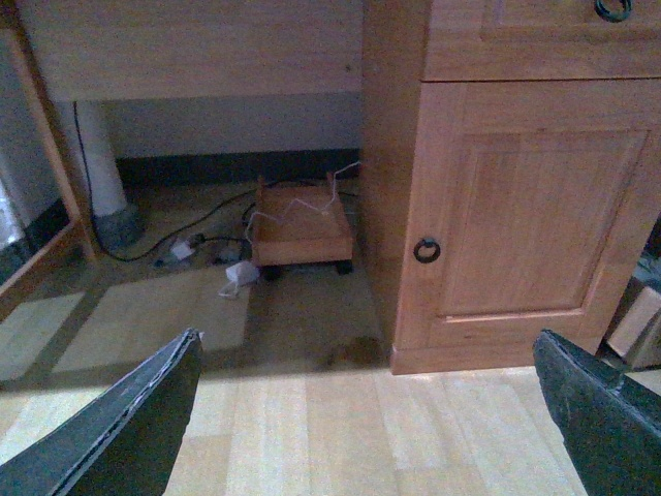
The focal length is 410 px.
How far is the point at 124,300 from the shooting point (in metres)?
1.039

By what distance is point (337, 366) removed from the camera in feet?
2.701

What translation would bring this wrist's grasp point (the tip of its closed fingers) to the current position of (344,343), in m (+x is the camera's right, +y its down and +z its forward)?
(0.021, 0.172, 0.782)

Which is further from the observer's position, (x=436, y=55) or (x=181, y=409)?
(x=436, y=55)

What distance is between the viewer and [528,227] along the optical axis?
63.2 centimetres

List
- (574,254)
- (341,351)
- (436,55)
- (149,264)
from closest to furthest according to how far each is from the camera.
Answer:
1. (436,55)
2. (574,254)
3. (341,351)
4. (149,264)

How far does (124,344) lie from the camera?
0.892m

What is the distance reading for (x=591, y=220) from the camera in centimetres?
63.6

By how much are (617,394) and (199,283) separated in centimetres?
110.3

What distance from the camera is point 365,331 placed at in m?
0.912

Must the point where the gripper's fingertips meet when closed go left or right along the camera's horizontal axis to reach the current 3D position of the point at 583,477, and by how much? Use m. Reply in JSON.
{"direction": "right", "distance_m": 0.044}

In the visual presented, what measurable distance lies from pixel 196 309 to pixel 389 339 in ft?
1.659

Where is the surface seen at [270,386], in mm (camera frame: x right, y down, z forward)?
(-115, 255, 781)

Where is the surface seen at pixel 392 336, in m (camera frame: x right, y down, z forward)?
(0.108, 0.144, 0.712)

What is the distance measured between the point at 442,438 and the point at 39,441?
0.715 m

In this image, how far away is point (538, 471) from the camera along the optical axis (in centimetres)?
63.3

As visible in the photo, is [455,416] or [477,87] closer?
[477,87]

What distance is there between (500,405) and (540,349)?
28.73 inches

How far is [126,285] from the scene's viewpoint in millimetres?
1094

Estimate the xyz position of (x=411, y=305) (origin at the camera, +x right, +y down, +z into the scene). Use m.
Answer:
(0.132, 0.086, 0.673)

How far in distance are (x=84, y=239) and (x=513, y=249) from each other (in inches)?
43.72

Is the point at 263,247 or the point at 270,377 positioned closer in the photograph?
the point at 270,377

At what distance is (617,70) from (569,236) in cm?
24.2

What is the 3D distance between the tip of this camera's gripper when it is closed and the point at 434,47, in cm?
49.4

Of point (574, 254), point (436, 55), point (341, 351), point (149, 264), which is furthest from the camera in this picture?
point (149, 264)

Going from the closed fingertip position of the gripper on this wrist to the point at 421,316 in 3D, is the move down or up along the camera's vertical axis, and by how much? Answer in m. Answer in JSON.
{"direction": "down", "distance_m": 0.083}

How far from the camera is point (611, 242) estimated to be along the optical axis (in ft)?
2.153
